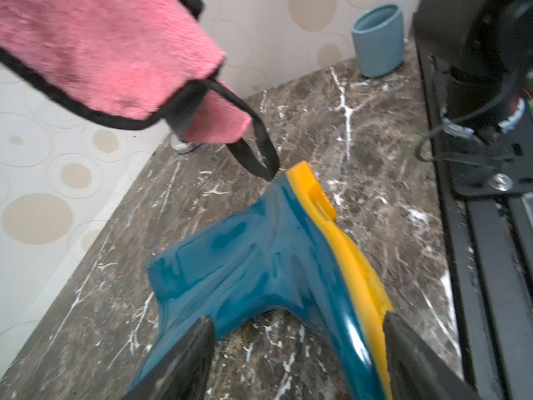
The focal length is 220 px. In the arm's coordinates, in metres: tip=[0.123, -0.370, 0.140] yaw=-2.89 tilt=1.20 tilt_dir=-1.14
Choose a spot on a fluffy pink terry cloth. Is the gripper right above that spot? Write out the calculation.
Fluffy pink terry cloth: pixel (119, 53)
Spot straight below the gripper: (363, 360)
Error right in the picture ≈ -0.076 m
Error up in the picture ≈ 0.127 m
Picture right, in the arm's axes = (cos(yaw), sin(yaw)) = (cos(-2.89), sin(-2.89)) = (-0.969, -0.249)
Picture up, in the arm's axes = (-sin(yaw), cos(yaw)) = (0.249, -0.969)
Move = error right · picture right + error up · picture up = -0.076 · (-0.969, -0.249) + 0.127 · (0.249, -0.969) = (0.105, -0.104) m
Goal = tip + move = (0.123, -0.370) + (0.105, -0.104) = (0.228, -0.474) m
Distance to move = √(0.105² + (-0.104)²) = 0.148 m
Lined up (within 0.02 m)? 0.148 ≥ 0.02, so no
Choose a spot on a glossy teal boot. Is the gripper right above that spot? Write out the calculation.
Glossy teal boot: pixel (246, 268)
Spot straight below the gripper: (363, 360)
Error right in the picture ≈ -0.098 m
Error up in the picture ≈ 0.074 m
Picture right, in the arm's axes = (cos(yaw), sin(yaw)) = (cos(-2.89), sin(-2.89)) = (-0.969, -0.249)
Picture up, in the arm's axes = (-sin(yaw), cos(yaw)) = (0.249, -0.969)
Move = error right · picture right + error up · picture up = -0.098 · (-0.969, -0.249) + 0.074 · (0.249, -0.969) = (0.113, -0.047) m
Goal = tip + move = (0.123, -0.370) + (0.113, -0.047) = (0.236, -0.417) m
Distance to move = √(0.113² + (-0.047)²) = 0.122 m
Lined up (within 0.02 m)? 0.122 ≥ 0.02, so no
